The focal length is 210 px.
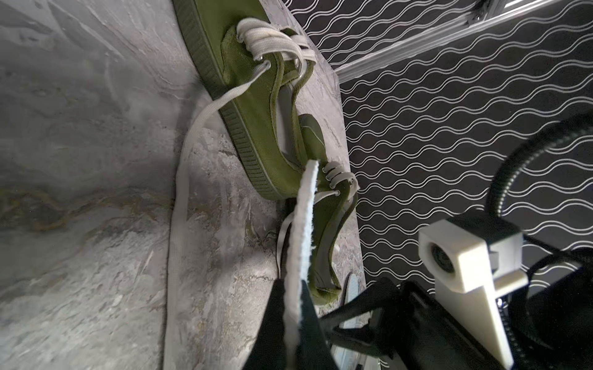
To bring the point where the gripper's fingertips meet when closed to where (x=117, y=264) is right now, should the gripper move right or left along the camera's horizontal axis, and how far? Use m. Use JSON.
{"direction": "left", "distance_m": 0.109}

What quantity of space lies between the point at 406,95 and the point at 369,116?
0.12 m

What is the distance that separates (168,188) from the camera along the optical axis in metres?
0.16

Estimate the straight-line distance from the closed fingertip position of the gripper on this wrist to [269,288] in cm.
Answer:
17.5

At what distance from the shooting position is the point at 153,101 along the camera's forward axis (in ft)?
0.53

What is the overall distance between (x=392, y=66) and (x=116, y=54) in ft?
2.39

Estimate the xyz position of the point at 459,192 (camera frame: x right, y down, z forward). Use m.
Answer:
(0.461, 0.045, 0.572)

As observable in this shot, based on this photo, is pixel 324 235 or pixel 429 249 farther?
pixel 324 235

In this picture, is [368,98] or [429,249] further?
[368,98]

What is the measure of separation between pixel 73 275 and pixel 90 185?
46 millimetres

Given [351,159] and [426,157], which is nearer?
[426,157]

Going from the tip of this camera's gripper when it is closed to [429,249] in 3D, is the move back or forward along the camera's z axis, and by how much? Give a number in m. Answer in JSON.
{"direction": "forward", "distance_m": 0.055}

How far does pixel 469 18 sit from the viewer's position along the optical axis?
0.54 m

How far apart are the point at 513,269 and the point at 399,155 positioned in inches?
21.94

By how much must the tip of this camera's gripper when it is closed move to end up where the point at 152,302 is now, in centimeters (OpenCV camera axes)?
(-9.6, 3.2, 4.8)

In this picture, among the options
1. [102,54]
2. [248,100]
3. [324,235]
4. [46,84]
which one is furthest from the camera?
[324,235]

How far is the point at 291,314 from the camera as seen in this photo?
0.07m

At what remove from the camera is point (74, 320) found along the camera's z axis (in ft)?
0.36

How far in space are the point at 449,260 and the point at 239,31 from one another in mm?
238

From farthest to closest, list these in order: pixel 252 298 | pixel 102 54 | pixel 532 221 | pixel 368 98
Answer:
1. pixel 368 98
2. pixel 532 221
3. pixel 252 298
4. pixel 102 54

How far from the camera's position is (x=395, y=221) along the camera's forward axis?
64.6cm

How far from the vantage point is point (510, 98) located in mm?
520

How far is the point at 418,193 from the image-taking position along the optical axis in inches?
24.36

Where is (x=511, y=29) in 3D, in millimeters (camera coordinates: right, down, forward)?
(553, -344, 520)

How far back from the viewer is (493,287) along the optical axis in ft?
0.44

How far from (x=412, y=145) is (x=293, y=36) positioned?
0.56 meters

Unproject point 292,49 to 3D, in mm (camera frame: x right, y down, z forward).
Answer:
(1, -105, 184)
